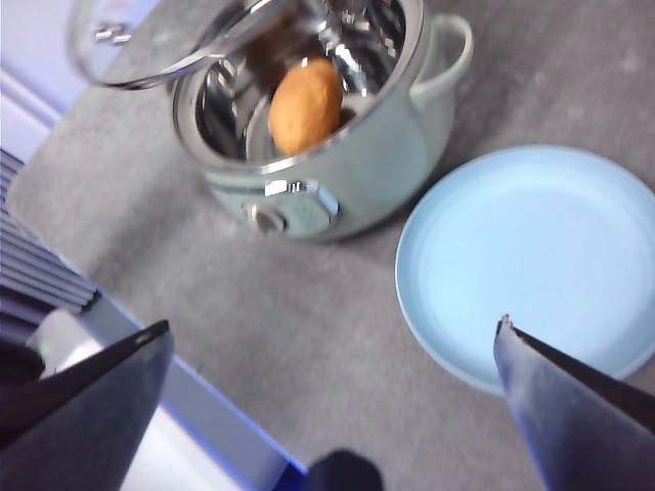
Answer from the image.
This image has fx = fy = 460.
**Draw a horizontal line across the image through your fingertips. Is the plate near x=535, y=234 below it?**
No.

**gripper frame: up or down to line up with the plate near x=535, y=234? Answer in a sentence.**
Go down.

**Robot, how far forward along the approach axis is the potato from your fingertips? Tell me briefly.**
About 12.2 inches along the axis.

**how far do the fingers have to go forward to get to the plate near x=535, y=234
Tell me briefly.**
Approximately 9.4 inches.

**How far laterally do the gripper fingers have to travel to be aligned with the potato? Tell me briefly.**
Approximately 1.0 inches left.

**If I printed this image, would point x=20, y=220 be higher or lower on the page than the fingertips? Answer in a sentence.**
In the image, point x=20, y=220 appears higher than the fingertips.

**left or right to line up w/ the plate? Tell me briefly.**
Right, as far as I can tell.

